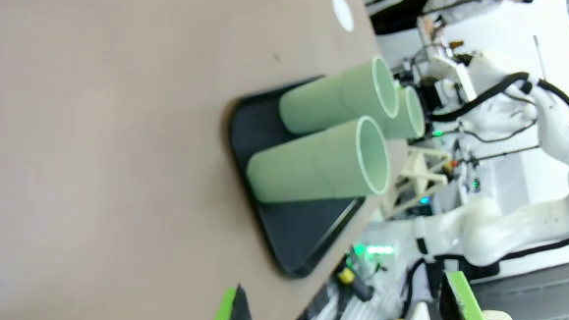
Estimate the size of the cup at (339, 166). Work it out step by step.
Real span ≈ 17.0 cm
Opposite edges: (255, 195), (387, 150)
Span in the image = √((387 − 255)² + (195 − 150)²) = 139 px
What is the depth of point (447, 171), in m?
2.31
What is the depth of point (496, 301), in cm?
352.2
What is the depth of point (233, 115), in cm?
43.4
